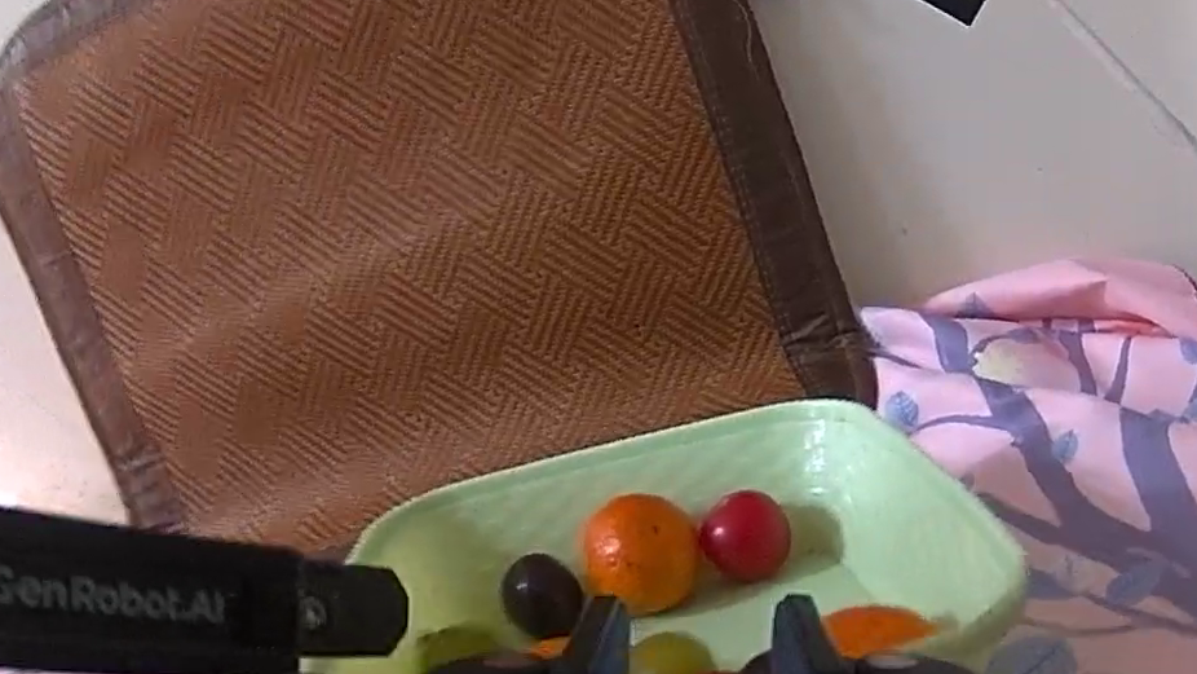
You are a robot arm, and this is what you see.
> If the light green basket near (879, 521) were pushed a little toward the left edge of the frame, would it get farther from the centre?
No.
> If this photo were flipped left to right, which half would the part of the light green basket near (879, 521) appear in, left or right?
Left.
